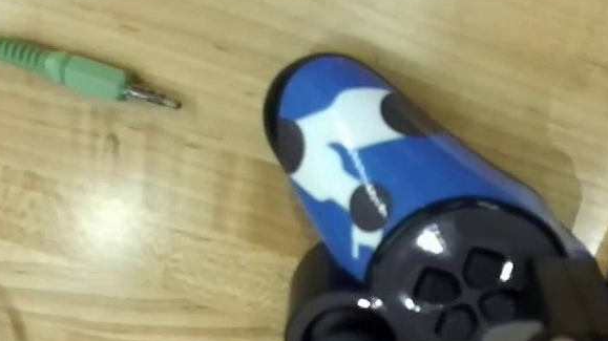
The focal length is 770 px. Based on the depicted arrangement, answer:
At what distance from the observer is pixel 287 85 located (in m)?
0.193

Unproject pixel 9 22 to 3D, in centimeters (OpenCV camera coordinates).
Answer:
(-7.8, -3.9, 22.7)

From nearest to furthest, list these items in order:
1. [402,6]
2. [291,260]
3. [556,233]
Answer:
[556,233] < [402,6] < [291,260]

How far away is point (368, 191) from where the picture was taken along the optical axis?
0.567 feet

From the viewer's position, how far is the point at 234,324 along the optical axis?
243 mm

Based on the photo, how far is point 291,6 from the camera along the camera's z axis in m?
0.205

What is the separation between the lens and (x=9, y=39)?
0.222 meters

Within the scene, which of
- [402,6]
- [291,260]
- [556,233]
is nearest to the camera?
[556,233]

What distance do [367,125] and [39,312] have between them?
5.47 inches

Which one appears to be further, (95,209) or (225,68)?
(95,209)

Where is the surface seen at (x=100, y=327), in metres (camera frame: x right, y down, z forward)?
(-0.064, 0.051, 0.256)

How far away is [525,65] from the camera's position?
0.637 feet

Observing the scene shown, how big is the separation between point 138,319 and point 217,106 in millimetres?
78

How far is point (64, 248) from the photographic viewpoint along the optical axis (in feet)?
0.816

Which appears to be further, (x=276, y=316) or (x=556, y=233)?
(x=276, y=316)

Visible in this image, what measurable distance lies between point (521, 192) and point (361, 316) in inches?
1.82

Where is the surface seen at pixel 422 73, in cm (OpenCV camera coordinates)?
(3.1, -2.5, 20.2)

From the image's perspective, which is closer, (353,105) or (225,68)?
(353,105)

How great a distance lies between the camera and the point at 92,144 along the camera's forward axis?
0.234 metres

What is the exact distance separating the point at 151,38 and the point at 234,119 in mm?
30

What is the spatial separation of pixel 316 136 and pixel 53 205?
0.100 m

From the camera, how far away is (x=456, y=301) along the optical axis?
170 mm

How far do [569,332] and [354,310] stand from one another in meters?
0.060
